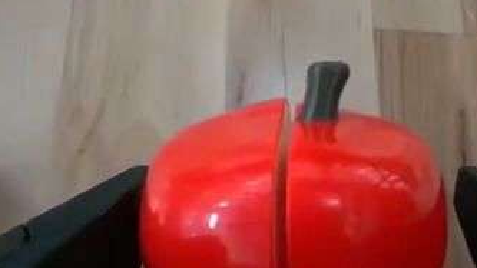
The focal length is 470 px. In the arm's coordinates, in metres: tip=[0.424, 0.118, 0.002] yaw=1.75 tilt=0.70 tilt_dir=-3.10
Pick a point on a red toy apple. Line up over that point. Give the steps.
Red toy apple: at (291, 227)
Where the gripper would land: (315, 190)
Offset right in the picture ≈ -0.011 m
Offset up in the picture ≈ -0.011 m
Picture right, in the arm's axes = (cos(yaw), sin(yaw)) = (cos(1.75), sin(1.75)) = (-0.178, 0.984)
Picture up, in the arm's axes = (-sin(yaw), cos(yaw)) = (-0.984, -0.178)
Move = offset right · picture right + offset up · picture up = -0.011 · (-0.178, 0.984) + (-0.011) · (-0.984, -0.178) = (0.013, -0.009) m
New position = tip + move = (0.424, 0.118) + (0.013, -0.009) = (0.437, 0.109) m
Length of the move = √(0.013² + (-0.009)²) = 0.016 m
Already lined up (within 0.02 m)? 0.016 < 0.02, so yes
